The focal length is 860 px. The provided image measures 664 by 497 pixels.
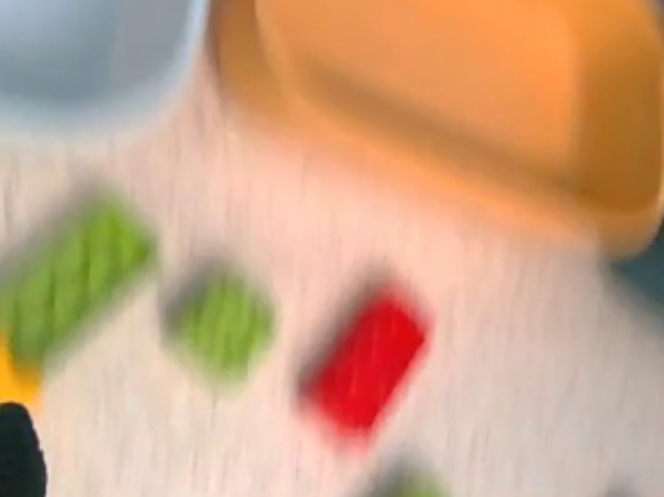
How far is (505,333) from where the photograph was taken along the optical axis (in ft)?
1.45

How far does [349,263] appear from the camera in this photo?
400 millimetres

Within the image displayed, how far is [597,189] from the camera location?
46.3 cm

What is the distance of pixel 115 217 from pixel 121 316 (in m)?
0.04

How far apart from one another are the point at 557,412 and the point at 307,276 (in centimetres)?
16.0

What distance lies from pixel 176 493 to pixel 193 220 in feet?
0.35

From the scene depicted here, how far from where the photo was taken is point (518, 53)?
0.48 meters

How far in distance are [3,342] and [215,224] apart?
105 mm

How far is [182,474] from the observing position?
346mm

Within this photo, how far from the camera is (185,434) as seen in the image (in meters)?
0.35

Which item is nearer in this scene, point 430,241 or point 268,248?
point 268,248

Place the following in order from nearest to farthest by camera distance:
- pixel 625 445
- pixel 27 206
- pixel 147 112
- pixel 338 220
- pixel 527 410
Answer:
pixel 147 112 → pixel 27 206 → pixel 338 220 → pixel 527 410 → pixel 625 445

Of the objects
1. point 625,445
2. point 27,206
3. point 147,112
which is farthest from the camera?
point 625,445

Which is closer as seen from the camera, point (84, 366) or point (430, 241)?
point (84, 366)

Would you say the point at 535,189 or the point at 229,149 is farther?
the point at 535,189

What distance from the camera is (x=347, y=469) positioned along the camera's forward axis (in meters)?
0.38

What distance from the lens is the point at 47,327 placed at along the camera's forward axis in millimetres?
321

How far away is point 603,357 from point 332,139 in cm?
22.2

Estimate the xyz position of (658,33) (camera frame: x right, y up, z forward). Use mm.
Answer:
(183, 120, 452)

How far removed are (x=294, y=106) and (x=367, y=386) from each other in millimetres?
123

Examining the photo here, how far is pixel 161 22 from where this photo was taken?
1.061ft

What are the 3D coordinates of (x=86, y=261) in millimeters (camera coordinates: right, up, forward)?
(-90, -4, 331)

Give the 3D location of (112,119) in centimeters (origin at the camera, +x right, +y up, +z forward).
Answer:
(-7.1, 4.3, 28.7)
